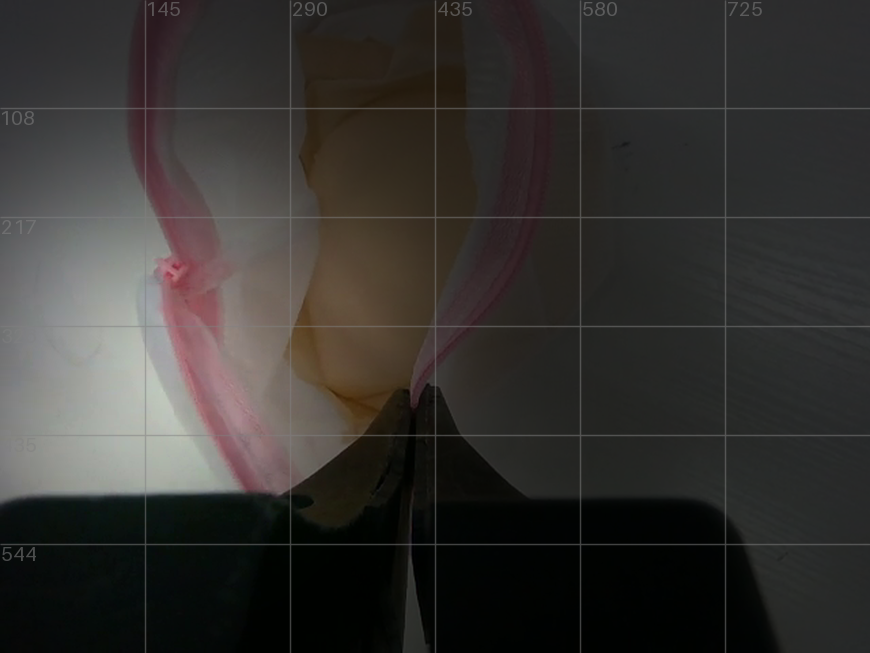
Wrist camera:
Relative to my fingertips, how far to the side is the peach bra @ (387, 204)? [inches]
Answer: 0.6 in left.
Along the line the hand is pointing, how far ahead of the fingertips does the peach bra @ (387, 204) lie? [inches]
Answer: 3.7 in.
